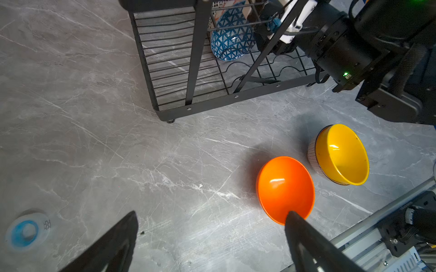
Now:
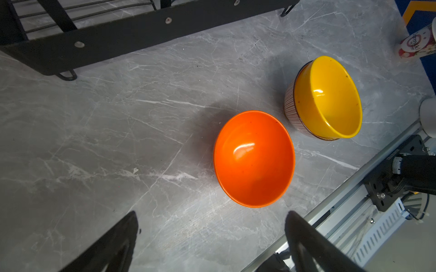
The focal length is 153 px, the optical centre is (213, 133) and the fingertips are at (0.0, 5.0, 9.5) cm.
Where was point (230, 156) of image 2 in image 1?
[266, 186]
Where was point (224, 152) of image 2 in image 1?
[262, 182]
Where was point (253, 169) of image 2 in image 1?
[283, 198]
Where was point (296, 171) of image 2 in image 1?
[315, 205]
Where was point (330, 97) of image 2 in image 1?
[343, 152]
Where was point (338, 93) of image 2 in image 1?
[350, 150]
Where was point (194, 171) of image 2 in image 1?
[238, 193]
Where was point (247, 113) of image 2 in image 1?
[281, 157]
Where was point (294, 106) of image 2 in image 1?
[315, 156]
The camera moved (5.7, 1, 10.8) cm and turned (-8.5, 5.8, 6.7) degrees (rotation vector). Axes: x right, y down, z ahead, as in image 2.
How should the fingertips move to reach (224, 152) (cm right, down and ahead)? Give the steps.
In image 1: (262, 182)
Lens distortion: small
With the camera's turn undone = (262, 182) rotated by (8.5, -5.8, -6.7) degrees = (248, 152)
Disparity in x = 248 - 224 = 24 px
Pixels from centre = 248 - 213 = 35 px
Depth = (focal length * move right - pixels from centre * move ahead) / disparity = (153 * 5.7 - 35 * 10.8) / 24 = (872.1 - 378) / 24 = 494.1 / 24 = 20.6 cm
Right of the camera ~ 1.4 cm
Down from the camera ~ 2.4 cm
From the fingertips = (right, down, depth) - fingertips = (1.4, 2.4, 20.6) - (0.0, 5.0, 9.5) = (1.4, -2.6, 11.1) cm
Would the fingertips close on that exact spot? no
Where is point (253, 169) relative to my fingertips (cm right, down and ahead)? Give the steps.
In image 1: (283, 198)
Lens distortion: small, but non-square pixels can throw off triangulation
Depth ~ 22.9 cm
Right of the camera ~ 6.0 cm
Down from the camera ~ 5.0 cm
From the fingertips = (right, down, depth) - fingertips = (6.0, 5.0, 22.9) - (0.0, 5.0, 9.5) = (6.0, 0.0, 13.4) cm
Would the fingertips close on that exact spot? no
